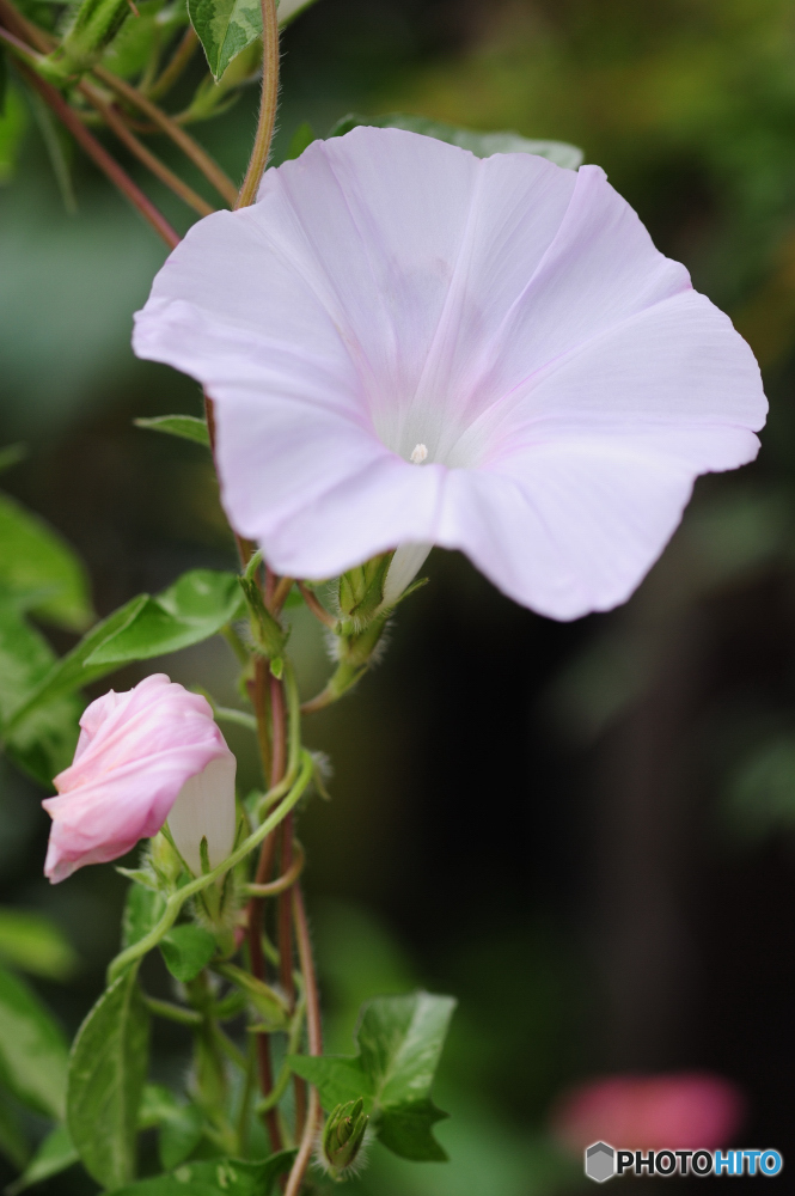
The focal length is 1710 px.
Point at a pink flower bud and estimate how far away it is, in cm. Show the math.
Pixel: (142, 779)
Edge pixels: (44, 865), (214, 721)
Apparent size = sqrt((214 - 44)^2 + (865 - 721)^2) = 223 px
Physical size ≈ 2.3 cm
Depth = focal length * physical size / apparent size = 1710 * 2.3 / 223 = 17.6 cm
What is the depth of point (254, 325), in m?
0.18
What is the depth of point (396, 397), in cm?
19.6
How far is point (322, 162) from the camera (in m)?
0.18
